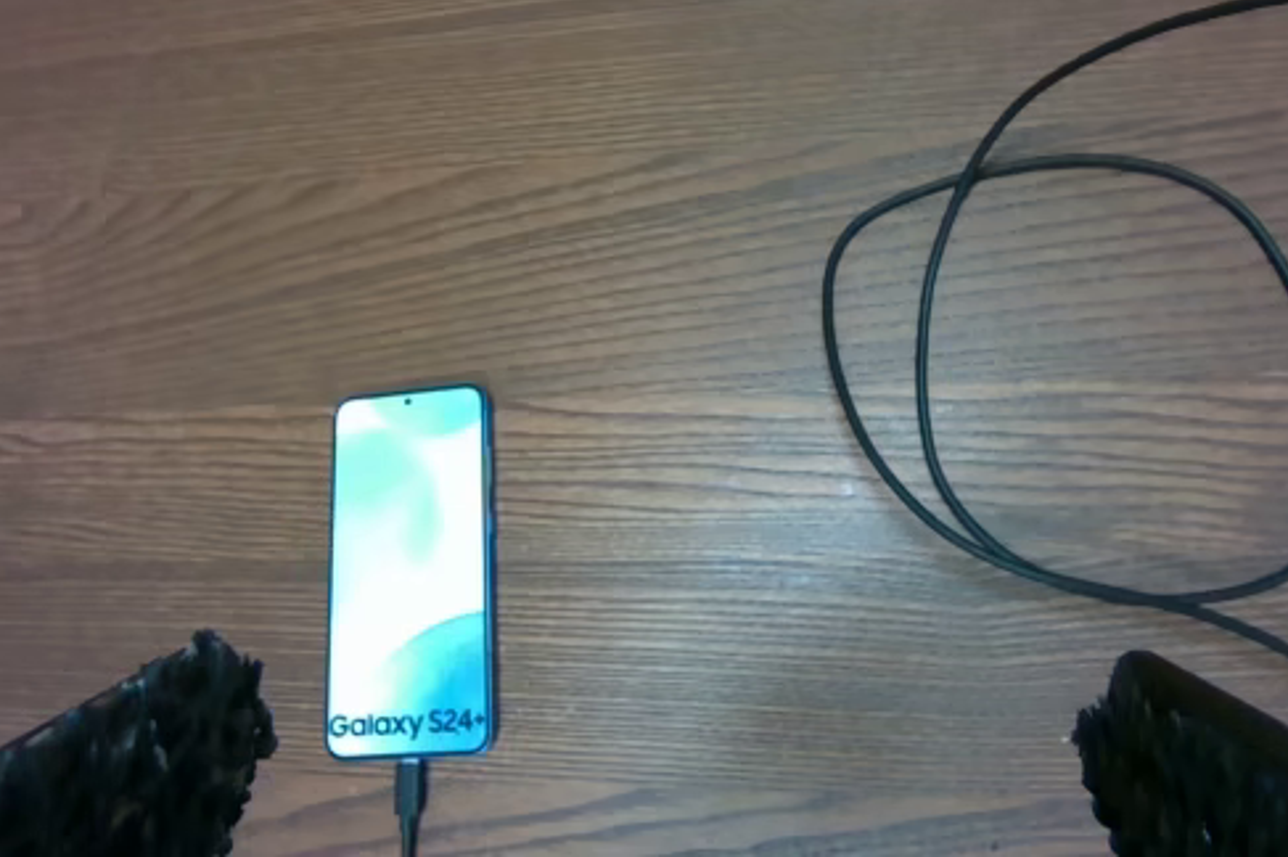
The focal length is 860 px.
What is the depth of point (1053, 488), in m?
0.350
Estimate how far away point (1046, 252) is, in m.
0.374
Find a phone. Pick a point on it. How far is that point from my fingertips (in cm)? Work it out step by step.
Where the fingertips would meet: pixel (689, 692), depth ≈ 9.5 cm
Phone: pixel (413, 702), depth ≈ 36.1 cm
Forward = object depth - fingertip depth = 36.1 - 9.5 = 26.6 cm
Right of the fingertips ≈ -11.7 cm
Down from the fingertips ≈ 10.3 cm
Distance = sqrt(forward^2 + right^2 + down^2) = sqrt(26.6^2 + (-11.7)^2 + 10.3^2) = 30.8 cm
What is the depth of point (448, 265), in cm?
41.9
